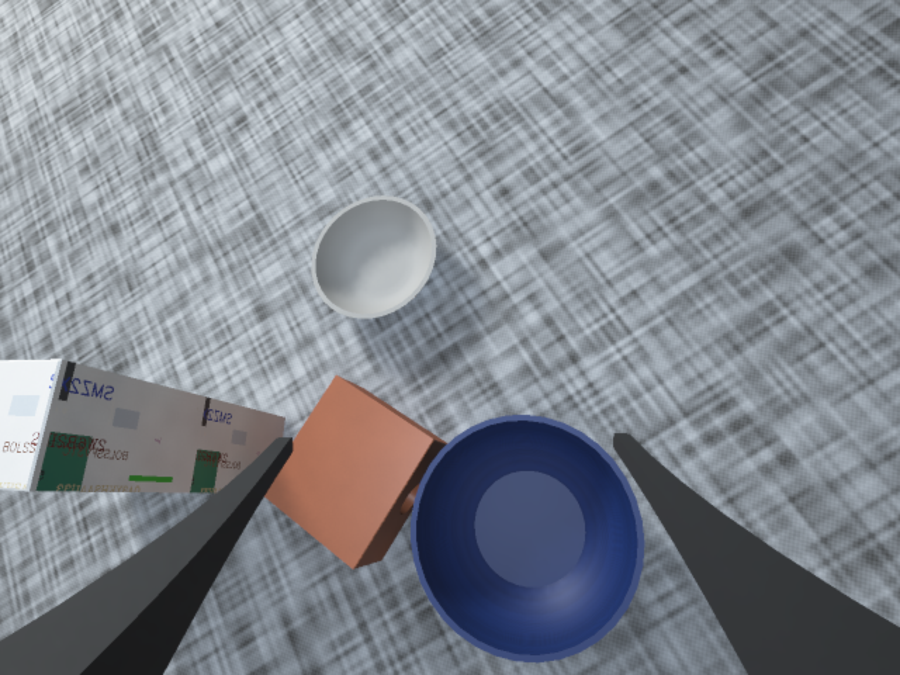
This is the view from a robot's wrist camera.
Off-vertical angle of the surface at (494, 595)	47 deg
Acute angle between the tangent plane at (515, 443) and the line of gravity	38 deg
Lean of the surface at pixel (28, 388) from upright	90 deg
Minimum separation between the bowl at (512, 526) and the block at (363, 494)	4 mm
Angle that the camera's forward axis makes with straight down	22 deg
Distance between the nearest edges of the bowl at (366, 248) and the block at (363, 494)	39 mm
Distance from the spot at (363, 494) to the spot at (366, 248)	166 mm
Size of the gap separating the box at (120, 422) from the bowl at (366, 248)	75 mm
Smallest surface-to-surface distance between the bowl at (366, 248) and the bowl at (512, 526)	89 mm
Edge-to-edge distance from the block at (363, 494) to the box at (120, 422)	14 mm
